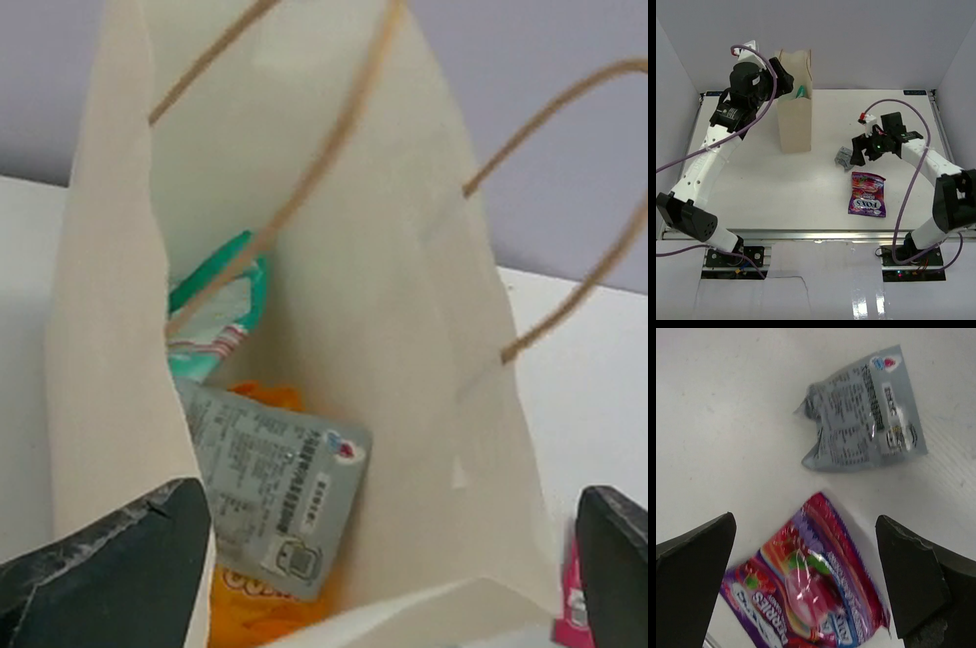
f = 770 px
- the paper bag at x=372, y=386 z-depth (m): 0.374
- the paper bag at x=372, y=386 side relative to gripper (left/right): left
